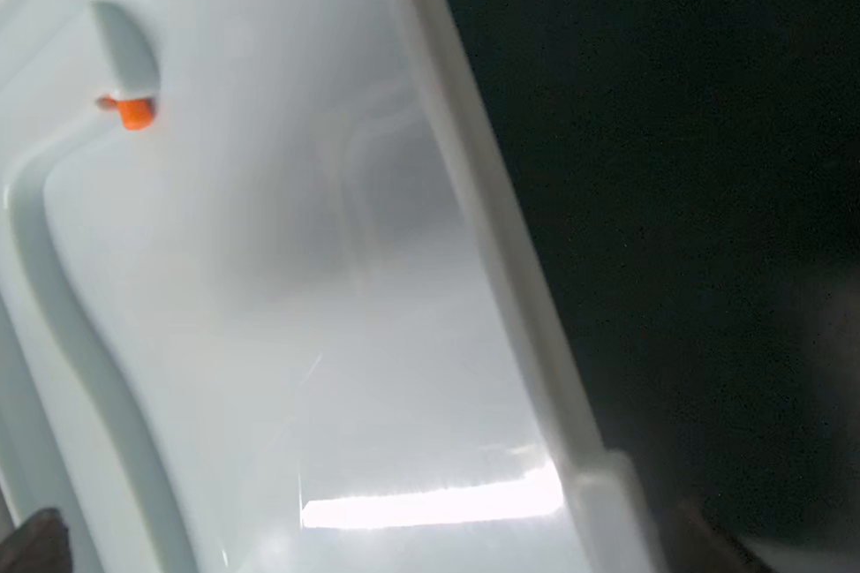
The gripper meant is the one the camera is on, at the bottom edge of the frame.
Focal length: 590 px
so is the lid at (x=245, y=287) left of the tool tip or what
yes
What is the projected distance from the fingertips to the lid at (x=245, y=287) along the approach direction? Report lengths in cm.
4.6 centimetres
